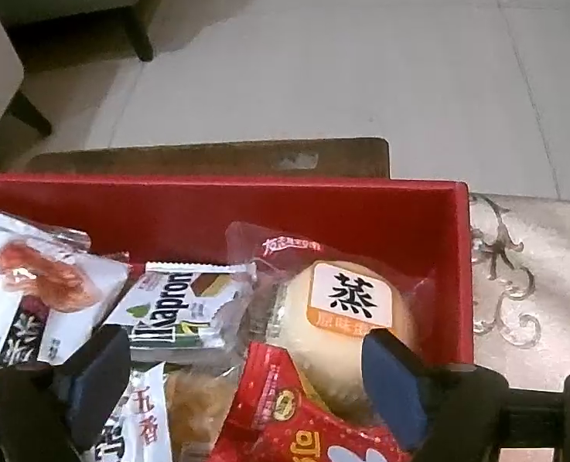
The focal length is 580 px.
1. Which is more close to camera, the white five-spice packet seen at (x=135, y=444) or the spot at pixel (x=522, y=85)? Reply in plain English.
Between the white five-spice packet seen at (x=135, y=444) and the spot at pixel (x=522, y=85), the one more in the foreground is the white five-spice packet seen at (x=135, y=444).
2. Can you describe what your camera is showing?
My open gripper is over a red box of packaged snacks, including a round wrapped cake and a red packet, with a patterned cloth beside the box and a pale tiled floor beyond.
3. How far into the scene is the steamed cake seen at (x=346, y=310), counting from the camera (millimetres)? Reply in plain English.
The distance between the lens and the steamed cake seen at (x=346, y=310) is 213 mm.
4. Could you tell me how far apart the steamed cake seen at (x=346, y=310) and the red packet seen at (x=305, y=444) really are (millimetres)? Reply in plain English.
The straight-line distance between the steamed cake seen at (x=346, y=310) and the red packet seen at (x=305, y=444) is 58 mm.
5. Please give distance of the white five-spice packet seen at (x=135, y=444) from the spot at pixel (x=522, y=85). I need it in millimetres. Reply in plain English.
The straight-line distance between the white five-spice packet seen at (x=135, y=444) and the spot at pixel (x=522, y=85) is 733 mm.
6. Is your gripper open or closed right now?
It's open.
